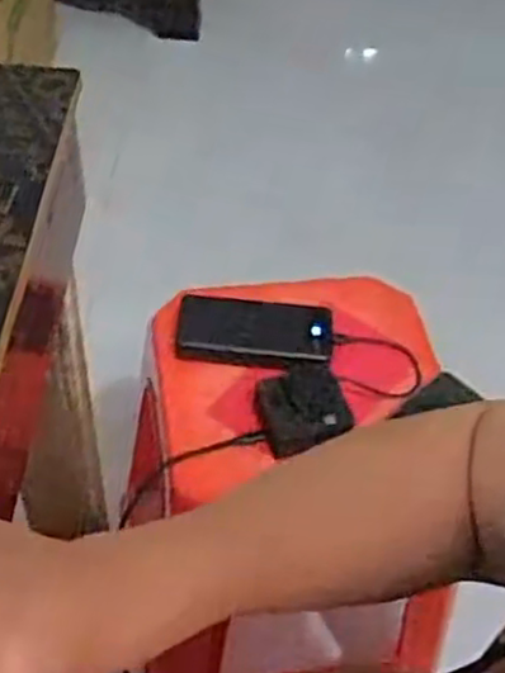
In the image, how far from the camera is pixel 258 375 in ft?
2.90

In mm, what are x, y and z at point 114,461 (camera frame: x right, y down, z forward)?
(-182, 166, 1159)

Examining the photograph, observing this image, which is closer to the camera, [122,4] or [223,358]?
[223,358]

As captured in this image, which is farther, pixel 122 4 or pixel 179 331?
pixel 122 4

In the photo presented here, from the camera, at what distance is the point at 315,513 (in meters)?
0.37

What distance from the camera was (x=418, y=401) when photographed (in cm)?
85.3

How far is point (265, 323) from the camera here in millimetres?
898

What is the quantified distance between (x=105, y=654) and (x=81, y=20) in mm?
2105

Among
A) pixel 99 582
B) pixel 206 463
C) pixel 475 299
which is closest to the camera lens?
pixel 99 582

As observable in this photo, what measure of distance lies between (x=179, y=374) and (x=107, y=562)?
0.55m

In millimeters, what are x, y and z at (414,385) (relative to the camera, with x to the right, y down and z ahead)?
(166, 51, 899)

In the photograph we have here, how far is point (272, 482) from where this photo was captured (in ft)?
1.28

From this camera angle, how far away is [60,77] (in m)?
0.59

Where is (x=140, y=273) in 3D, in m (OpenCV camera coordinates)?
(-0.354, -0.200, 2.759)

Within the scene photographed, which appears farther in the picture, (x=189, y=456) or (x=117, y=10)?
(x=117, y=10)

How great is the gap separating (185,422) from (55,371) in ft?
0.44

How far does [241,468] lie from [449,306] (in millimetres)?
1878

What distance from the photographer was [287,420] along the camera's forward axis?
809 mm

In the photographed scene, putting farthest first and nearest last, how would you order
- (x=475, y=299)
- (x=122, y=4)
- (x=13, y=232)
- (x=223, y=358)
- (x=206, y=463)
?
1. (x=475, y=299)
2. (x=122, y=4)
3. (x=223, y=358)
4. (x=206, y=463)
5. (x=13, y=232)

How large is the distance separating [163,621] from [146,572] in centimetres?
2.1

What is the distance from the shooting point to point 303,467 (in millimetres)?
399

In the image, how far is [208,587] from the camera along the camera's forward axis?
337 mm
